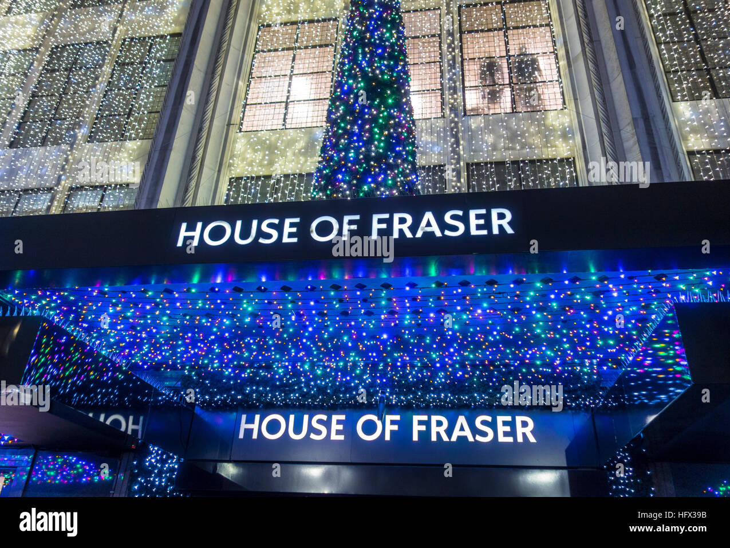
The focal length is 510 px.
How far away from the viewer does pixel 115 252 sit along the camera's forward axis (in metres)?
4.85

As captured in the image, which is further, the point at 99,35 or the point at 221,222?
the point at 99,35

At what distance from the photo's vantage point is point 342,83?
7886 millimetres

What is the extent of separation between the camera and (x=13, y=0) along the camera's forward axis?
15434mm

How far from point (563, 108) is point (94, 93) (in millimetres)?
11693

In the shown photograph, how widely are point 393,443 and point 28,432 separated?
16.5 ft

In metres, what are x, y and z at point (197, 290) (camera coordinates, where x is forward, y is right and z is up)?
(5.18, -1.70, -0.17)

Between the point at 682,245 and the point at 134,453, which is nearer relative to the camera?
the point at 682,245

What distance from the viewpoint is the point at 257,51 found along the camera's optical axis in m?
13.8

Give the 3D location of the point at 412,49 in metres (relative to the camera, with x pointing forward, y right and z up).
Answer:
(12.65, 1.17, 5.55)

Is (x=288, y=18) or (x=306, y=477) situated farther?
(x=288, y=18)

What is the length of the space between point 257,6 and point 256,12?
259 mm

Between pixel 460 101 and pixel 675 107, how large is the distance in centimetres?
445

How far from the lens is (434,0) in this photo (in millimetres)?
13297

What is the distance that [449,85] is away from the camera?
39.2 ft

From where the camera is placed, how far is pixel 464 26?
505 inches

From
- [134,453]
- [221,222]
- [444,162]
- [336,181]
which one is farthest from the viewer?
[444,162]

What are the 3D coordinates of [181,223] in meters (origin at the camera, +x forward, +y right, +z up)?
(4.99, -1.80, 0.49)

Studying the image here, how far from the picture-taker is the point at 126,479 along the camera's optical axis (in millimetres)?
8141

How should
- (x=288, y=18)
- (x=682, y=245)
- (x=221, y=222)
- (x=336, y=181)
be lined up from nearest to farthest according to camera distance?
(x=682, y=245), (x=221, y=222), (x=336, y=181), (x=288, y=18)

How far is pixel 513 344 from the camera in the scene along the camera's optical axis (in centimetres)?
609

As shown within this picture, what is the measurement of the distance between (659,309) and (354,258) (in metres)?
3.08

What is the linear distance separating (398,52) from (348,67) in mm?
853
